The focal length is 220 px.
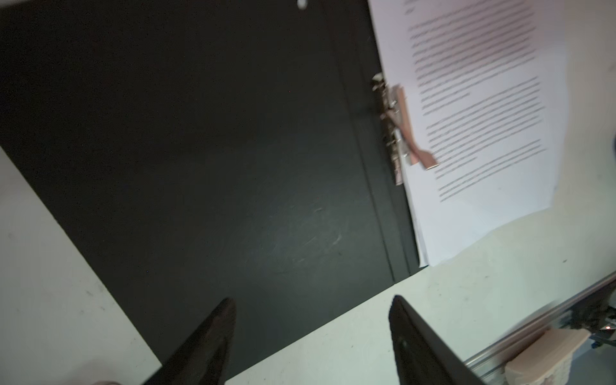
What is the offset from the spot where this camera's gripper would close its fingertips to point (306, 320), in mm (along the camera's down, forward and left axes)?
(75, 129, 2)

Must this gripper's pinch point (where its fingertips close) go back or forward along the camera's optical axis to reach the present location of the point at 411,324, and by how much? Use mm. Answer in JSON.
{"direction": "back", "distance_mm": 18}

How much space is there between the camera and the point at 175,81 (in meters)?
0.153

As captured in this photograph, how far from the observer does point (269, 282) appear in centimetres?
20.3

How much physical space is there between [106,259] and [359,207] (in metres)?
0.212

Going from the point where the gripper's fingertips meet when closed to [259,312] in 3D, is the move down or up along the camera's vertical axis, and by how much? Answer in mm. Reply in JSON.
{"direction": "down", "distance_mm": 59}

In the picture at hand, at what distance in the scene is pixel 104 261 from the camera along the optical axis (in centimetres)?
16.4

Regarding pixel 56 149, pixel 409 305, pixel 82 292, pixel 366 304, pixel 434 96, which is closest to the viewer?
pixel 409 305

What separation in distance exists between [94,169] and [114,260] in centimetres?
6.6

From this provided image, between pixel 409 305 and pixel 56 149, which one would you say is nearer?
pixel 409 305

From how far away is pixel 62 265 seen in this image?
0.517 feet

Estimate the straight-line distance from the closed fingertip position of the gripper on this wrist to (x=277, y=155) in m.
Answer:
0.120

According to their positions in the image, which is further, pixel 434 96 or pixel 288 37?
pixel 434 96

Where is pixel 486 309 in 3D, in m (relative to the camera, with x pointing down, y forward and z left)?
(0.157, 0.301, -0.249)

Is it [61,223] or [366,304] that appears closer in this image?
[61,223]

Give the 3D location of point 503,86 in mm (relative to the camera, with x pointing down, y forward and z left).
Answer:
(-103, 230, -208)

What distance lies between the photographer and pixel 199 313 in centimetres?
19.1

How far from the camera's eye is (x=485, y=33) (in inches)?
8.35

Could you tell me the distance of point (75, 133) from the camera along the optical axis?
144 millimetres

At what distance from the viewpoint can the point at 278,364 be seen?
8.92 inches

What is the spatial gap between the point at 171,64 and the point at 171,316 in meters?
0.188

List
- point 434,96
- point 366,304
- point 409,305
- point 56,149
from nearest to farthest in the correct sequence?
point 409,305
point 56,149
point 434,96
point 366,304

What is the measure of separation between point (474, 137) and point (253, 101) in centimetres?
23.2

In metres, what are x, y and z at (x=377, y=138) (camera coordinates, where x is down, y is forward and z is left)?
(-0.046, 0.203, -0.064)

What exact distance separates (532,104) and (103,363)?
1.595 ft

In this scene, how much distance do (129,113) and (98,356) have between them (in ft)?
0.609

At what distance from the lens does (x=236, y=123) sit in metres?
0.169
